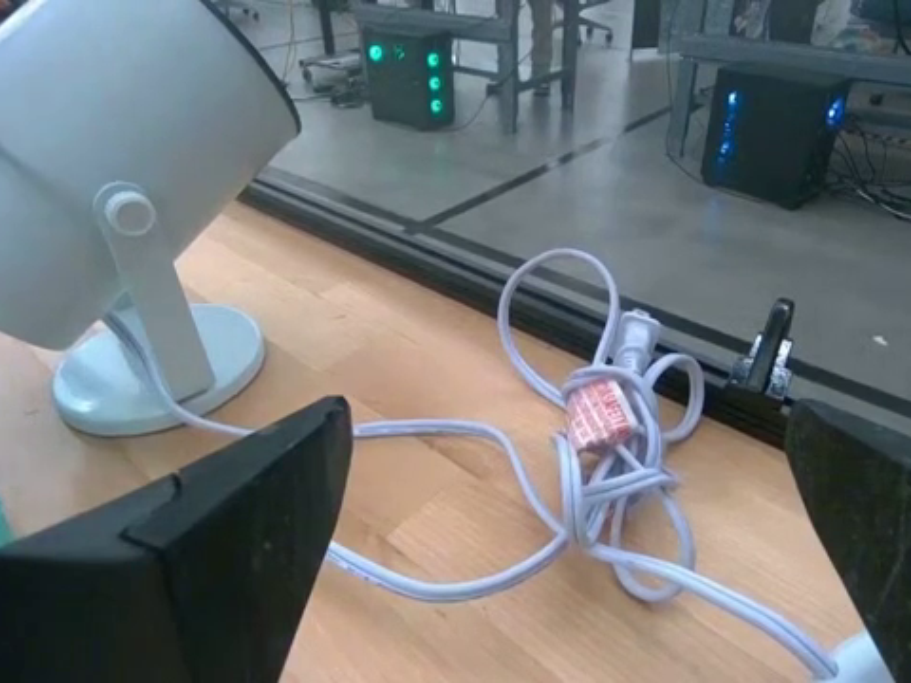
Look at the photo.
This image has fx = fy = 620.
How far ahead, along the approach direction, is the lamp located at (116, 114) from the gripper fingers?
6 inches.
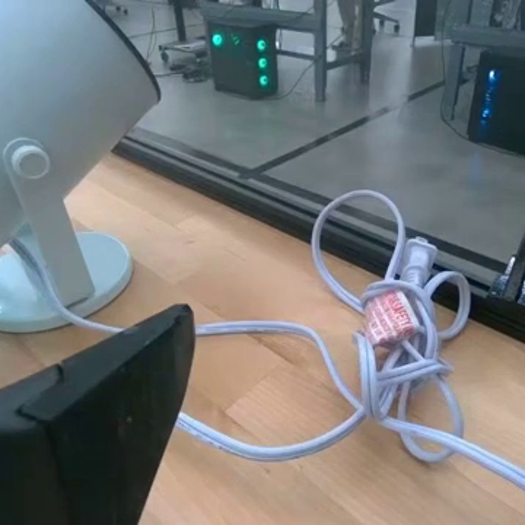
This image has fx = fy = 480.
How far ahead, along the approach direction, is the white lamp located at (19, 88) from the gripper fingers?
6 inches.
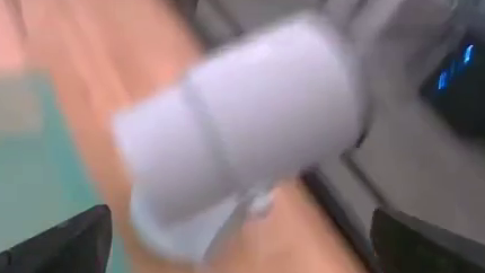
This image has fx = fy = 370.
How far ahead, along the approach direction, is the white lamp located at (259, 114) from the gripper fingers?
5 inches.
